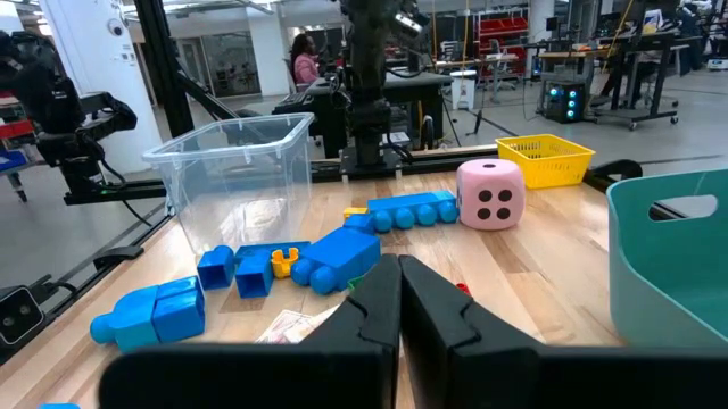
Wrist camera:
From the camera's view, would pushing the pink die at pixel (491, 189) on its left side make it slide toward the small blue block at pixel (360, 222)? no
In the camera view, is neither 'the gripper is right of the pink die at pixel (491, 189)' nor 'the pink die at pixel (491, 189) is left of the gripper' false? no
